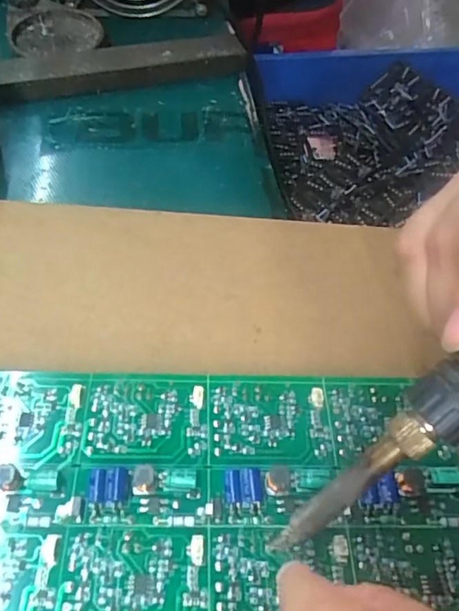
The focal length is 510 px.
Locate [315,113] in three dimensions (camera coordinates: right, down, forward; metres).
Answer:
(0.170, -0.381, 0.986)

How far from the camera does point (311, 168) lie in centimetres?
86.2

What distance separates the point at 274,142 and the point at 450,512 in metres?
0.80

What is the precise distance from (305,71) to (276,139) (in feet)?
0.56

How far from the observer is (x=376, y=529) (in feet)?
0.60

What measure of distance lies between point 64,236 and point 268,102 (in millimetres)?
817

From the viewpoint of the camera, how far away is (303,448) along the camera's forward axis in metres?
0.20

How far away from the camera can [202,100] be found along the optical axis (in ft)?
1.10

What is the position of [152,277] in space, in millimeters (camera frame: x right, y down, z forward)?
(-38, -14, 250)

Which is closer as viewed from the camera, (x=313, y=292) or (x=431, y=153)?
(x=313, y=292)

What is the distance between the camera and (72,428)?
0.19 meters

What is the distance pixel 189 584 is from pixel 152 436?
0.05m

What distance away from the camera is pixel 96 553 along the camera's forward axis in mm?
170

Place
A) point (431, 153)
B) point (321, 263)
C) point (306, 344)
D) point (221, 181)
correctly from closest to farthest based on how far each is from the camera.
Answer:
point (306, 344) → point (321, 263) → point (221, 181) → point (431, 153)

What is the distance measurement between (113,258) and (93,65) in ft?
0.51

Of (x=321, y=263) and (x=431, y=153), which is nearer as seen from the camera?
(x=321, y=263)

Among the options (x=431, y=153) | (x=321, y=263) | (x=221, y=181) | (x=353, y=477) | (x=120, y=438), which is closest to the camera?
(x=353, y=477)

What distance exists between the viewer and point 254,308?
244 mm

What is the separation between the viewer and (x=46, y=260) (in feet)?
0.81

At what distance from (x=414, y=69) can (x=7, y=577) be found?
107.3 centimetres

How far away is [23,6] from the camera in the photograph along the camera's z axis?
0.35m

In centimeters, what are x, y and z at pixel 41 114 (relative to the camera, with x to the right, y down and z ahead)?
(-12.1, -12.3, 31.6)

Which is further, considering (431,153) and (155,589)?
(431,153)
